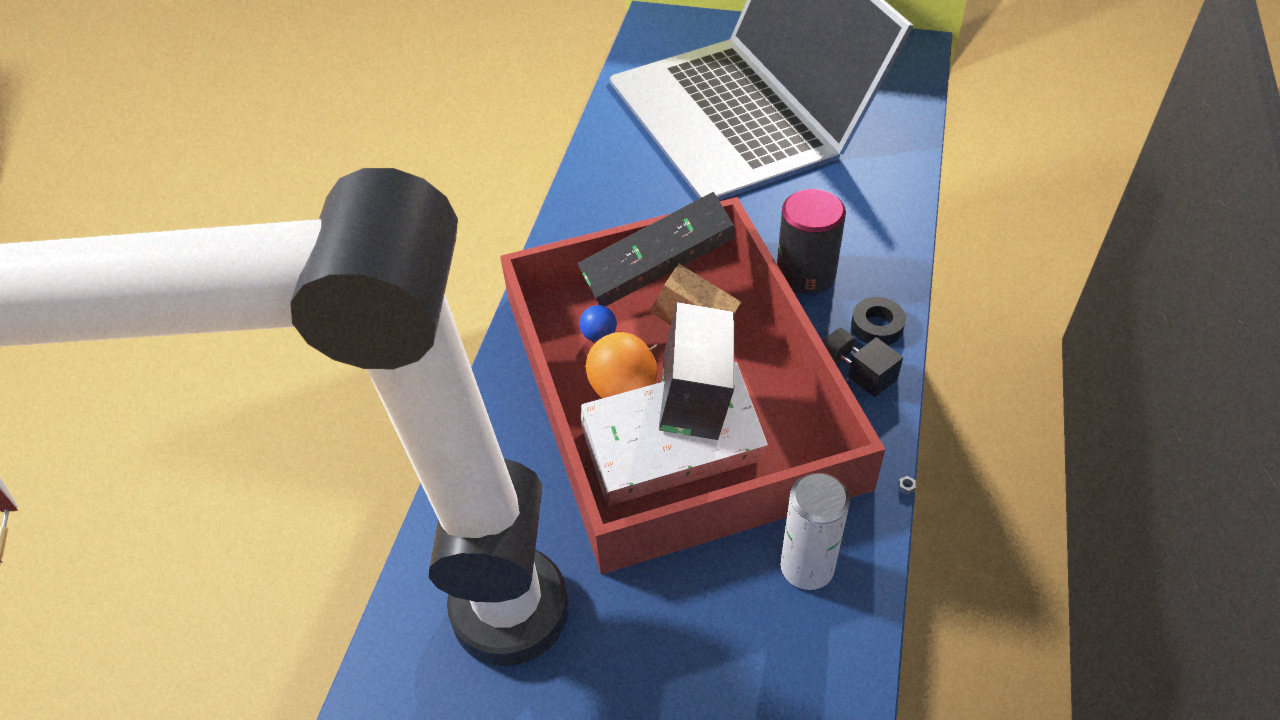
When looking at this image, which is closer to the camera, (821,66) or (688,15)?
(821,66)

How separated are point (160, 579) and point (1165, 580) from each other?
5.177 feet

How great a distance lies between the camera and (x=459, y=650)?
0.991 meters

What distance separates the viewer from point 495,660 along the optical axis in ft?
3.174

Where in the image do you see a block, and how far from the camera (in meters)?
(875, 367), 1.145 meters

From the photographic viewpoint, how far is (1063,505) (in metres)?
1.842

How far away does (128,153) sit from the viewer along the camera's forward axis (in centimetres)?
257.6

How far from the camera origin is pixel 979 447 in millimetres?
1927

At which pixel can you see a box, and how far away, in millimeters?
(698, 371), 1017 millimeters

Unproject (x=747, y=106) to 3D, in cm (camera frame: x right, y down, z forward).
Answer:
(15.5, -36.5, 149.6)

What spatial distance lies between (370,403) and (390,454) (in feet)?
0.446

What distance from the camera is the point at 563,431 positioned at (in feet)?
3.476

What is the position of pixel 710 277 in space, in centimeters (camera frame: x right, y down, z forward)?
(8.8, -10.3, 129.3)

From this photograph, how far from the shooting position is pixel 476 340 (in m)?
2.140

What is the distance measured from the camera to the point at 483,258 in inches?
90.31

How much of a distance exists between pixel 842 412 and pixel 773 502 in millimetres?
129

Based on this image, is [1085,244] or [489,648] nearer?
[489,648]

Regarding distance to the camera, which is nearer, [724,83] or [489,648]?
[489,648]

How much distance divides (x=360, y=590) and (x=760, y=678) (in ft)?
3.329
